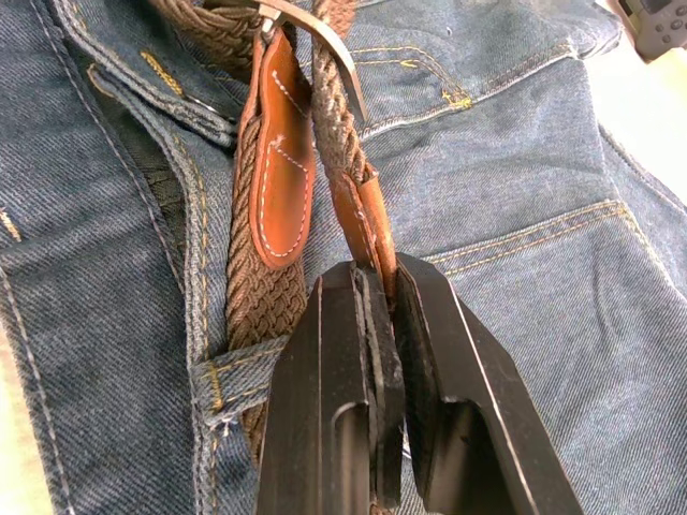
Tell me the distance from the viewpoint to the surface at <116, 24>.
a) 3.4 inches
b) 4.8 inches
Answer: b
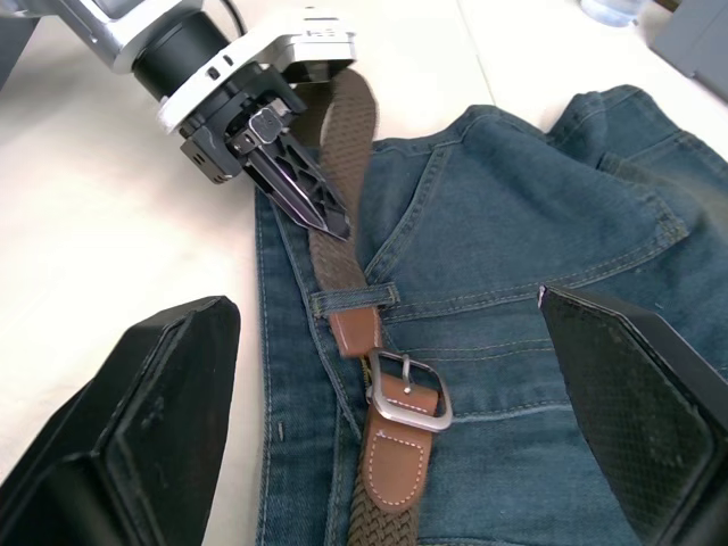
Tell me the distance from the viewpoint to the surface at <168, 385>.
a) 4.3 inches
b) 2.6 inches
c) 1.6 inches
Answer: b
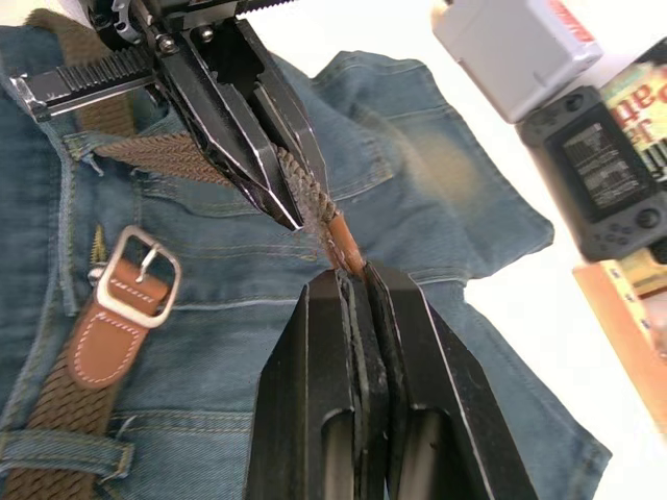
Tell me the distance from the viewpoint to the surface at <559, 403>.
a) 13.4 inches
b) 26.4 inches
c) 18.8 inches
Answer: a
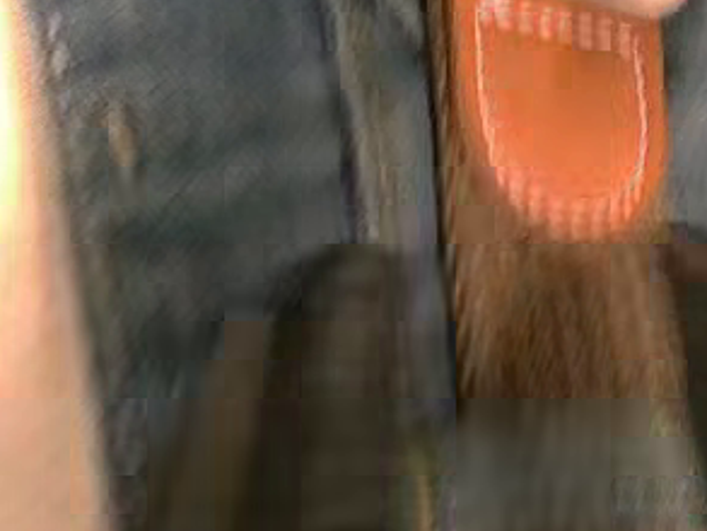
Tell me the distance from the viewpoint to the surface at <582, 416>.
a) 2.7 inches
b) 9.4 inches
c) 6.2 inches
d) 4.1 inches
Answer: d
